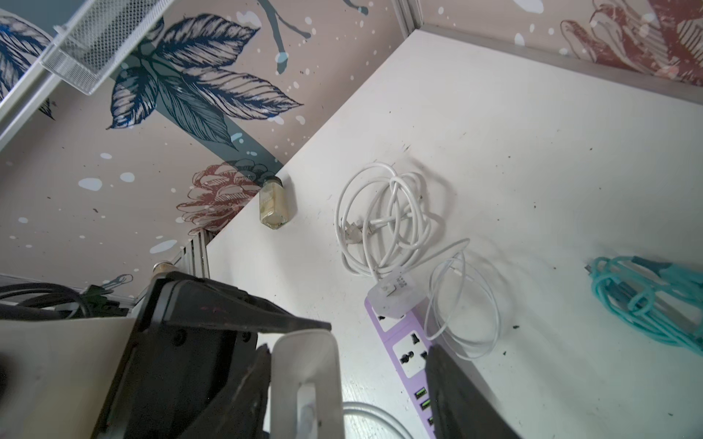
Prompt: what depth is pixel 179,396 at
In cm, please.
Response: 12.2

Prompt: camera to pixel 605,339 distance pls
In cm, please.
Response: 22.4

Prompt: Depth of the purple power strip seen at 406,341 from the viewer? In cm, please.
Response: 27.8

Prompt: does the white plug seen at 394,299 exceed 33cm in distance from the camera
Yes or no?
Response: no

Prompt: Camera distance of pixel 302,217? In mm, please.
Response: 494

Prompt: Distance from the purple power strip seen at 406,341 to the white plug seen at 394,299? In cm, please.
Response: 6.1

